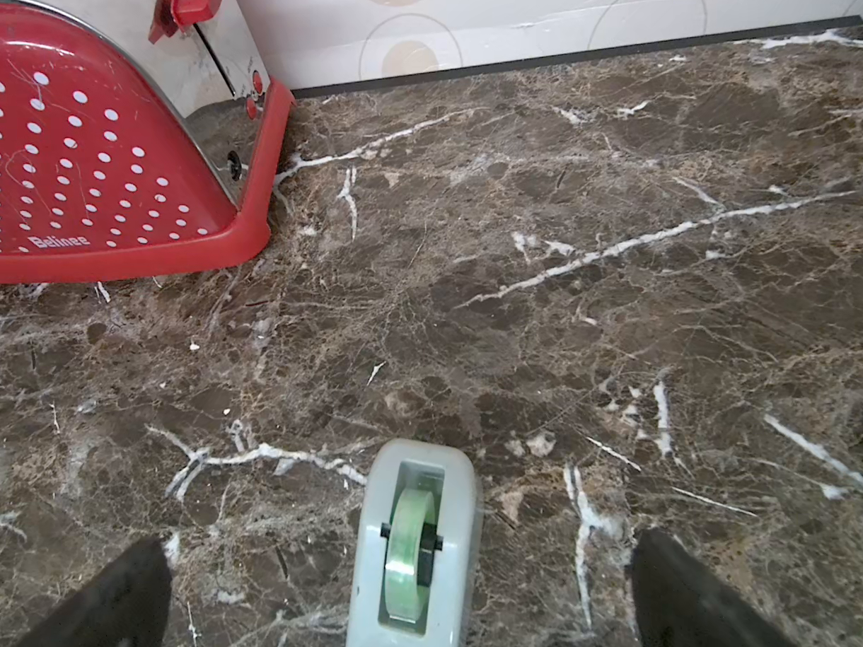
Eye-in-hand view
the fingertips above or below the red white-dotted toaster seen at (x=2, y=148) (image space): Below
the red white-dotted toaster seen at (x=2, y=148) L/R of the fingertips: Left
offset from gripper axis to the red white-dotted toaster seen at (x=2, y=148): Left 23 cm, up 4 cm
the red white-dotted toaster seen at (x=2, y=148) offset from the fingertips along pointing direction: 21 cm
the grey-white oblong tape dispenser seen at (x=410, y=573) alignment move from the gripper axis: Right 0 cm, down 10 cm
